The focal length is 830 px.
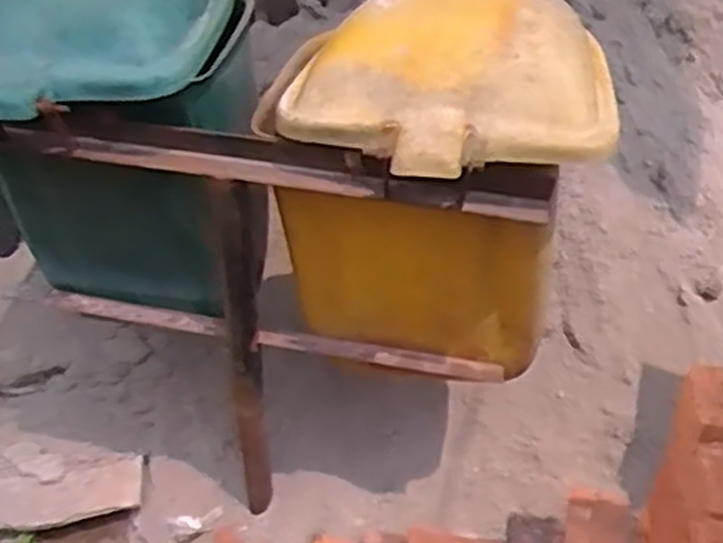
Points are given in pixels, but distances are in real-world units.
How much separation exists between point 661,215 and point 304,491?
2.829 ft

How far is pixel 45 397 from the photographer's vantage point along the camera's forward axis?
1446 millimetres

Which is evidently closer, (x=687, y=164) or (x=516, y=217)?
(x=516, y=217)

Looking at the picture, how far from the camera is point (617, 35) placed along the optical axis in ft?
5.703

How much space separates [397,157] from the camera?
32.03 inches

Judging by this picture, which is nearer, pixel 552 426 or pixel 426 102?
pixel 426 102

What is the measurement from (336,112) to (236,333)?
1.281ft

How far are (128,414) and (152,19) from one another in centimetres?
81.0

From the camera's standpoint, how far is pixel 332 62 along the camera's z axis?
0.903 metres

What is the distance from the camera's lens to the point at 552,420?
1.507 metres

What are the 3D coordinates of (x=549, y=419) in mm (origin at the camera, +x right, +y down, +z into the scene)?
(339, 266, 1505)

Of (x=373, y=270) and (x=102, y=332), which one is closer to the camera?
(x=373, y=270)

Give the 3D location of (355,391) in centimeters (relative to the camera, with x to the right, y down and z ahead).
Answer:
(-1.0, 19.4, 133.6)

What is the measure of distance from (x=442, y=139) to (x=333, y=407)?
64.2 cm

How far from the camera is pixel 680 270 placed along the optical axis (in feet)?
5.265

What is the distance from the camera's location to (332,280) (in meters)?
1.038

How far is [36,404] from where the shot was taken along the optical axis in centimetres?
144.6

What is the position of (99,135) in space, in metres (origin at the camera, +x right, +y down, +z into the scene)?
(-0.286, -0.149, 0.888)

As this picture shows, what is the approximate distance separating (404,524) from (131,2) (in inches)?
37.55

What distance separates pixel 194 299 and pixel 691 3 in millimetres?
1649

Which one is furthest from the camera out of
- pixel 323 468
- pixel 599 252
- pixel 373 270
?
pixel 599 252

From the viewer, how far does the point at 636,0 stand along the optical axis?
1915mm

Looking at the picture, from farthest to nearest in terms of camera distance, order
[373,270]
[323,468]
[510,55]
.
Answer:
[323,468], [373,270], [510,55]
